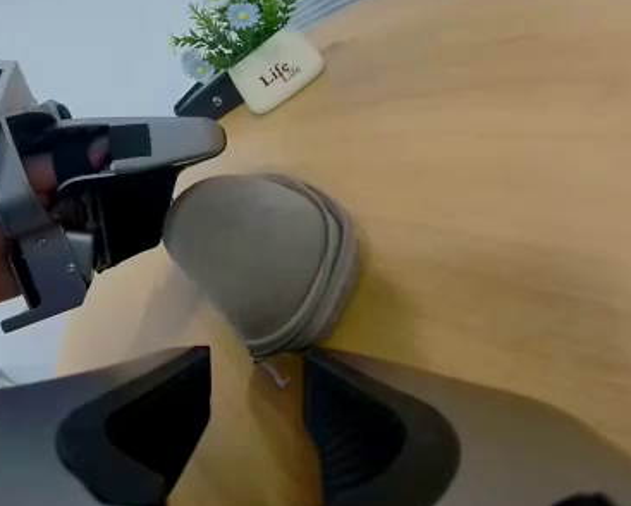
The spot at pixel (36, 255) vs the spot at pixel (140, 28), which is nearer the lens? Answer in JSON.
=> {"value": "spot at pixel (36, 255)"}
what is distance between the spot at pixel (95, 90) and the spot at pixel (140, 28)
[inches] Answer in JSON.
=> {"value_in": 14.6}
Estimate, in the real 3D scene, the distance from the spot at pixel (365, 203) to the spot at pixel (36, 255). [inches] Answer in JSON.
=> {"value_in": 7.6}
